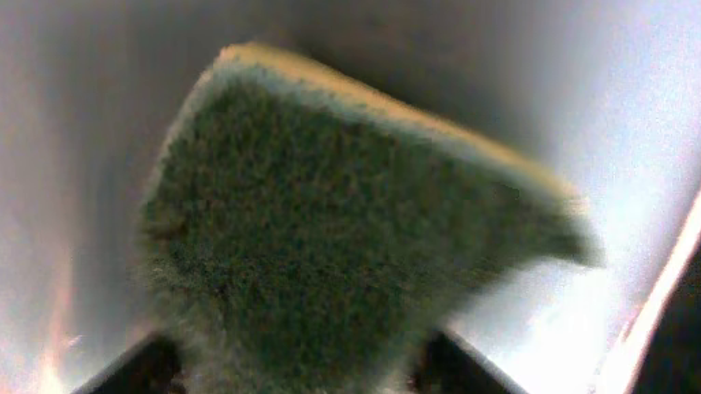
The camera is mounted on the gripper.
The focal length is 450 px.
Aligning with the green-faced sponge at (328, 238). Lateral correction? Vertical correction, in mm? Right: 5 millimeters / up: 31 millimeters.
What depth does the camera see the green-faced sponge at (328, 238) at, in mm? 75 millimeters.
